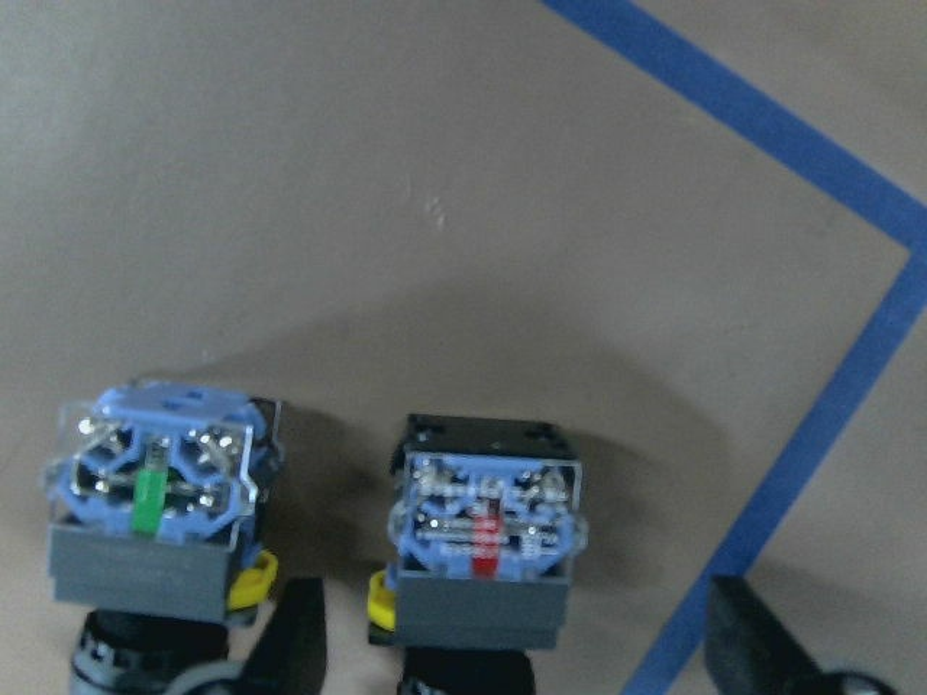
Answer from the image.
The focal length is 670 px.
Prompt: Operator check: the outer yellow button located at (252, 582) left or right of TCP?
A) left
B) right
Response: A) left

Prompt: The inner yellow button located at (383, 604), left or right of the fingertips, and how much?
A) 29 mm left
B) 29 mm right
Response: A) 29 mm left

